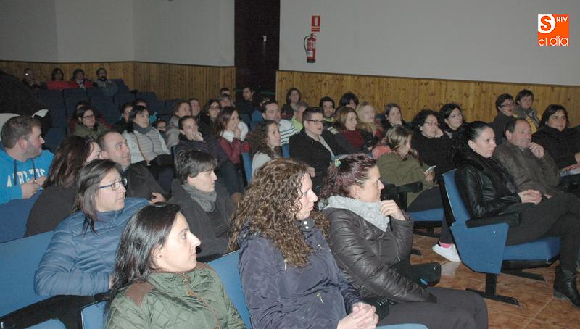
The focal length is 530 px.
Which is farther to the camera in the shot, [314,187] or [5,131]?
[314,187]

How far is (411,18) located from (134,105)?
5518 mm

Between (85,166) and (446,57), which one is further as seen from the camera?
(446,57)

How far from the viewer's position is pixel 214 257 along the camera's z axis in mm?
2861

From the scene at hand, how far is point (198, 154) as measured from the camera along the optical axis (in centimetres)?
317

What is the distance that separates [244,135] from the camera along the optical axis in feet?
21.4

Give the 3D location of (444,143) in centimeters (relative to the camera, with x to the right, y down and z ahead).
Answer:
(155, -21, 530)

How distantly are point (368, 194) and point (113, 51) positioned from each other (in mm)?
13486

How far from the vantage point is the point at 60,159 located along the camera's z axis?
2992 mm

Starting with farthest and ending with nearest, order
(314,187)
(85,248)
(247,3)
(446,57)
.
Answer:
(247,3) > (446,57) > (314,187) > (85,248)

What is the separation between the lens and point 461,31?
902 cm

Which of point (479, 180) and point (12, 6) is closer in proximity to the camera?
point (479, 180)

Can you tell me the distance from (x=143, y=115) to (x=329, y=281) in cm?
450

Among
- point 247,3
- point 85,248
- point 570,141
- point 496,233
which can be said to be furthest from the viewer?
point 247,3

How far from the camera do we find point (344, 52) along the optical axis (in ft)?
34.9

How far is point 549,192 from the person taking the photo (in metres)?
4.60

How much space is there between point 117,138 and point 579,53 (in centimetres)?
727

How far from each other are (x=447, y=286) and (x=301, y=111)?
3937 mm

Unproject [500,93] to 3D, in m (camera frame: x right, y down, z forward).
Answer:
(3.48, -1.18, 8.73)

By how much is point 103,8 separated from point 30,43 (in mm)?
2084

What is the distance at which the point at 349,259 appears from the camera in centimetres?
245

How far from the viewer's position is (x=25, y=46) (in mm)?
13812

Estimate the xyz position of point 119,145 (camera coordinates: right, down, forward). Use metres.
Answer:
(-1.19, -0.13, 3.69)
